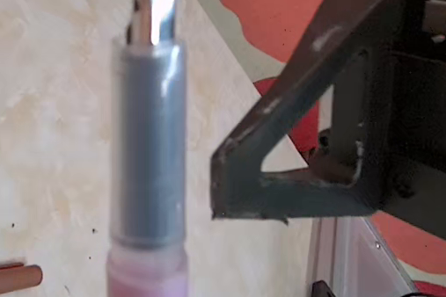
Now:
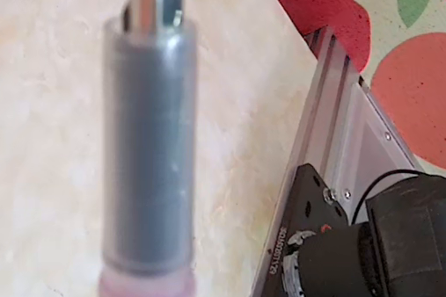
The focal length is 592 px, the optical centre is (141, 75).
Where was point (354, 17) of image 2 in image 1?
hidden
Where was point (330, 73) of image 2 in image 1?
hidden
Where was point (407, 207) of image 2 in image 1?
out of view
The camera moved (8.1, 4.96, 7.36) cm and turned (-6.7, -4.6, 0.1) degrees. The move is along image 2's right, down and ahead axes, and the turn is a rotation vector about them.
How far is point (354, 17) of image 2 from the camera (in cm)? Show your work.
Match in image 1: hidden, so can't triangulate
Depth by eye ~ 65.7 cm
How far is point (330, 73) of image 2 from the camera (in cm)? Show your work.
Match in image 1: hidden, so can't triangulate
Depth by eye ~ 63.2 cm
